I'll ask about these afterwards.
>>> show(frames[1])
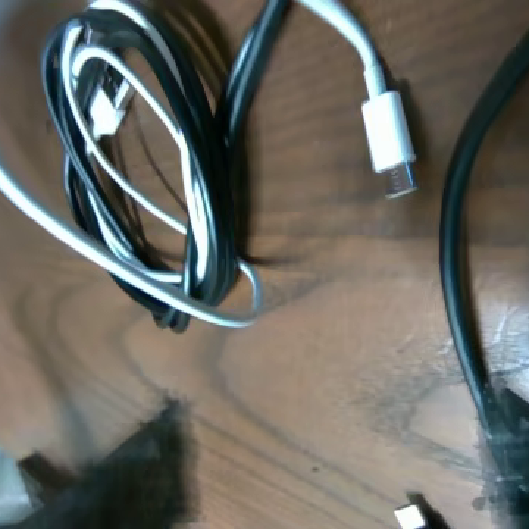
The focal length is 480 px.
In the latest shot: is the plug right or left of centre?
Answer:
Right
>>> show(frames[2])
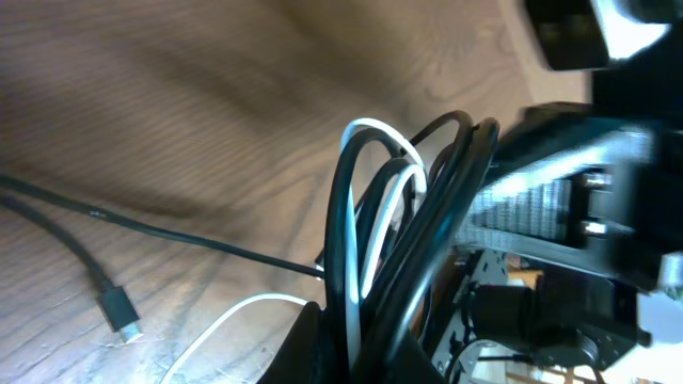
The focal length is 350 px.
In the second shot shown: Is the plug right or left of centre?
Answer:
Left
